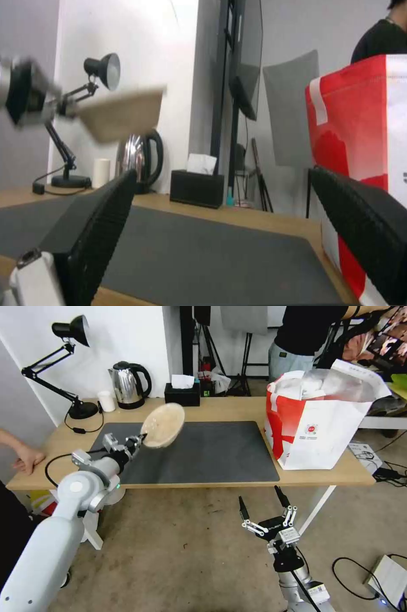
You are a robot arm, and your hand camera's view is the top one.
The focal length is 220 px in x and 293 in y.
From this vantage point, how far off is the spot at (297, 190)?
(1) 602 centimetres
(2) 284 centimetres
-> 2
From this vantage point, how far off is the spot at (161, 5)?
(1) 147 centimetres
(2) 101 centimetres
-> 2
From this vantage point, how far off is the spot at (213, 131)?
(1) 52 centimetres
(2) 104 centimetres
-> 2
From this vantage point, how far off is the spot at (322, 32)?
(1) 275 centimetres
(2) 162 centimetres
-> 1
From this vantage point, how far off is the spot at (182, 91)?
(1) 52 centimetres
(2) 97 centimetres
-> 2
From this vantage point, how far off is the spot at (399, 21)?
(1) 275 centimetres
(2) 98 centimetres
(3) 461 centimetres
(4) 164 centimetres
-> 2
